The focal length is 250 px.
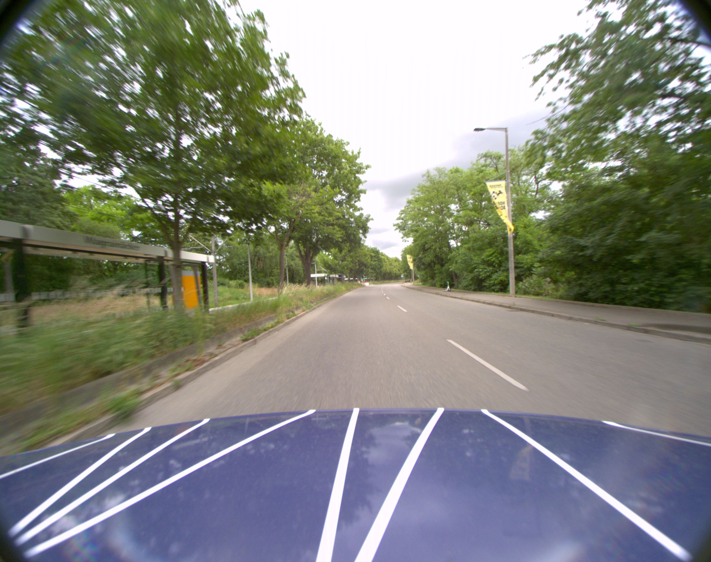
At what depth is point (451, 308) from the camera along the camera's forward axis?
1360 cm

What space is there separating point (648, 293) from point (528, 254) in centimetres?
1008

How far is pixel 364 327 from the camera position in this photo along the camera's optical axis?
9.00 m

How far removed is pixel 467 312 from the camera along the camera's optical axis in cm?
1212

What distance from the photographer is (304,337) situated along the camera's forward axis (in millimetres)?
7827

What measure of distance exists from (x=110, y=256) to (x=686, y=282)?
17259 millimetres

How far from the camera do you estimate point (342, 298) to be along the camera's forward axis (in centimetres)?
2487

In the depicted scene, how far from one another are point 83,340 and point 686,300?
14.6 meters

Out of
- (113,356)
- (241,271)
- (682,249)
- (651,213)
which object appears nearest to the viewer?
(113,356)

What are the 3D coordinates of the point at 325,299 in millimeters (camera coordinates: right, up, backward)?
(-2481, -1267, -19953)

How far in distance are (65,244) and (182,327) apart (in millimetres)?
3638

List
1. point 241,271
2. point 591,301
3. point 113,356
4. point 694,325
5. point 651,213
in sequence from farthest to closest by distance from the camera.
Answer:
point 241,271
point 591,301
point 651,213
point 694,325
point 113,356

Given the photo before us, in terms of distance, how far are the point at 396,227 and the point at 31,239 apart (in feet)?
132

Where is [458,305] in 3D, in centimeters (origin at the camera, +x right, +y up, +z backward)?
(625, -131, -1539)

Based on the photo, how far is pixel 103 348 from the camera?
3710 mm

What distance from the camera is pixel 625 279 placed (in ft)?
30.8

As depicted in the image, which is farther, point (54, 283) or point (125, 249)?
point (54, 283)

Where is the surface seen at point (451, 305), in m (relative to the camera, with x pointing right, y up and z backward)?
(5.81, -1.30, -15.28)

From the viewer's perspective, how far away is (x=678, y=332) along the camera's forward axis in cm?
614

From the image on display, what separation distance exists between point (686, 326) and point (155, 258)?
1563 centimetres

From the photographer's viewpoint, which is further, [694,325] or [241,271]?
[241,271]

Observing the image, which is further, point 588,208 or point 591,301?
point 591,301

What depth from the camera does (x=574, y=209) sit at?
9.78 metres
